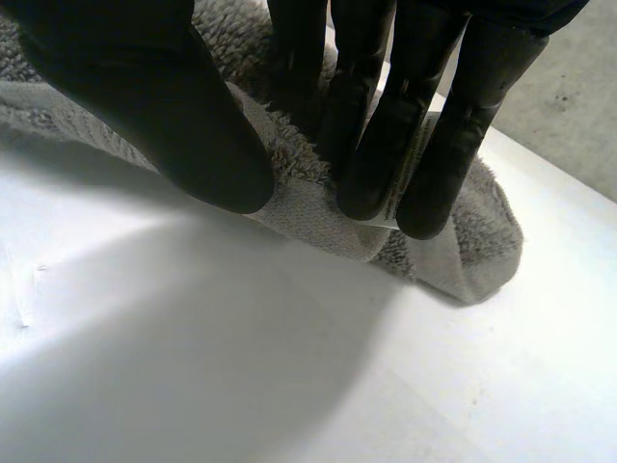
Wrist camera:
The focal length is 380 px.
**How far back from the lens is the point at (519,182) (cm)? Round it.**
Roughly 40 centimetres.

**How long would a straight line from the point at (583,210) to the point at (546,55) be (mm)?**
Around 240 millimetres.

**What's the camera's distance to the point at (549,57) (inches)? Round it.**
Depth: 20 inches.

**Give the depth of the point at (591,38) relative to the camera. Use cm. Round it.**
48 centimetres from the camera.

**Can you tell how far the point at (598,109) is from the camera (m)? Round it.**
Maybe 0.50 metres.

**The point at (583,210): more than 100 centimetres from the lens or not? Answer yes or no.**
no

